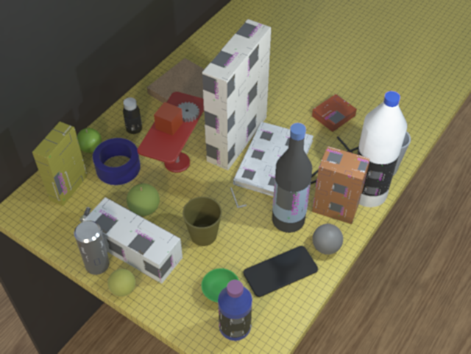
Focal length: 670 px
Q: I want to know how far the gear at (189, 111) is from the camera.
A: Maybe 1.54 m.
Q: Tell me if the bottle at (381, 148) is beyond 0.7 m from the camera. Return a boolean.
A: true
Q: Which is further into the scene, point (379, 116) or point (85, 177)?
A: Point (85, 177), I'd say.
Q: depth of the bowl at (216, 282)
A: It's 1.43 m away.
